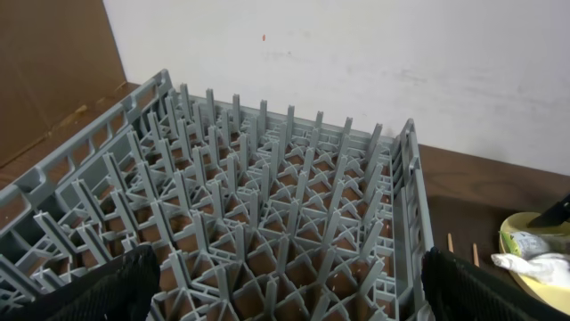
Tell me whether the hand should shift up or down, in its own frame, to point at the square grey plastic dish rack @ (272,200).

down

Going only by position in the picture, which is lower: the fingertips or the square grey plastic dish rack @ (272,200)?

the fingertips

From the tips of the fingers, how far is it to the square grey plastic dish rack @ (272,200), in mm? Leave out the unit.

361

